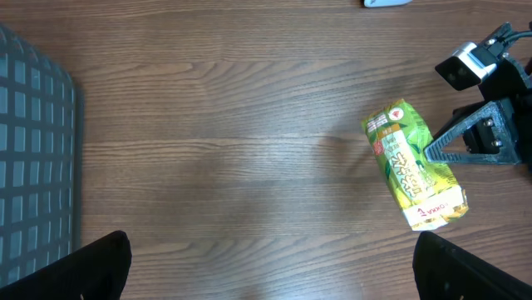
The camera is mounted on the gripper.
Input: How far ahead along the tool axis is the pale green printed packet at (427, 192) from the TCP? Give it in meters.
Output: 0.15m.
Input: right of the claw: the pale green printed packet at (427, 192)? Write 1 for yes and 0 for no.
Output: 1
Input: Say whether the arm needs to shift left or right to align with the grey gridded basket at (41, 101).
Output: Left.
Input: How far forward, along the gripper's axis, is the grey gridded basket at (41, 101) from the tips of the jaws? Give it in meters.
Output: 0.25m.
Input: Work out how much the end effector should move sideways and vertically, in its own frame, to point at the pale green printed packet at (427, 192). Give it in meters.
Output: Right: 0.16m and down: 0.08m.
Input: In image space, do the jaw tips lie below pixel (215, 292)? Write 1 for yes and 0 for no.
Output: 0.
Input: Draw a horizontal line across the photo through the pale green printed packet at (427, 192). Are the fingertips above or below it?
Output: Below.
